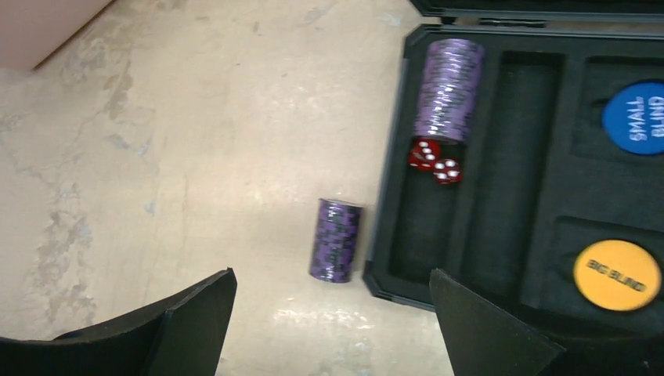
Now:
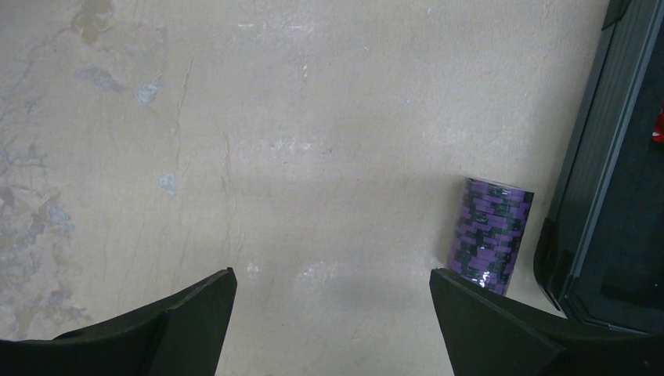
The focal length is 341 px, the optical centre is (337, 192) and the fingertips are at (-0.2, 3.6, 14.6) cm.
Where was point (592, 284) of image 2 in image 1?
[381, 266]
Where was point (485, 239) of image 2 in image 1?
[323, 238]
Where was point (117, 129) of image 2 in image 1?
[123, 172]
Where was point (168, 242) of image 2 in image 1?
[147, 249]
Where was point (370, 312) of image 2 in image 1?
[274, 301]
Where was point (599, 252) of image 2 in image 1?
[383, 243]
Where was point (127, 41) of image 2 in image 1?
[133, 117]
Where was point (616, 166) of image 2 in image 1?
[387, 186]
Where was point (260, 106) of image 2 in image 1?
[206, 155]
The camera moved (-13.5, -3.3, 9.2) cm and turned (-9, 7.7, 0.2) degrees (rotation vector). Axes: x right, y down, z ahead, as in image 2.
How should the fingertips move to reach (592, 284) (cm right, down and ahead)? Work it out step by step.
Match in image 1: (381, 266)
Lens distortion: small
Without the rotation = (381, 266) rotated by (9, -7.7, -0.2) degrees = (335, 211)
Shift in x = 335 - 592 = -257 px
Pixels from centre = 335 - 337 = -2 px
Depth = (focal length * move right - pixels from centre * move ahead) / shift = (341 * (-13.5) - (-2) * 9.2) / (-257) = (-4603.5 - (-18.4)) / (-257) = -4585.1 / (-257) = 17.8 cm
Right of the camera ~ 13.5 cm
Down from the camera ~ 4.9 cm
From the fingertips = (right, down, depth) - fingertips = (13.5, 4.9, 17.8) - (-0.2, 3.6, 14.6) = (13.7, 1.3, 3.2) cm
Between the fingers? no
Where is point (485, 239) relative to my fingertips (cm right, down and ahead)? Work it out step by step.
Match in image 1: (323, 238)
Lens distortion: small
Without the rotation = (323, 238) rotated by (9, -7.7, -0.2) degrees = (277, 184)
Shift in x = 277 - 485 = -208 px
Pixels from centre = 277 - 337 = -60 px
Depth = (focal length * move right - pixels from centre * move ahead) / shift = (341 * (-13.5) - (-60) * 9.2) / (-208) = (-4603.5 - (-552)) / (-208) = -4051.5 / (-208) = 19.5 cm
Right of the camera = (x - centre x) * depth / focal length = (485 - 337) * 19.5 / 341 = 8.5 cm
Down from the camera = (y - centre y) * depth / focal length = (239 - 192) * 19.5 / 341 = 2.7 cm
From the fingertips = (right, down, depth) - fingertips = (8.5, 2.7, 19.5) - (-0.2, 3.6, 14.6) = (8.7, -0.9, 4.9) cm
Between the fingers? no
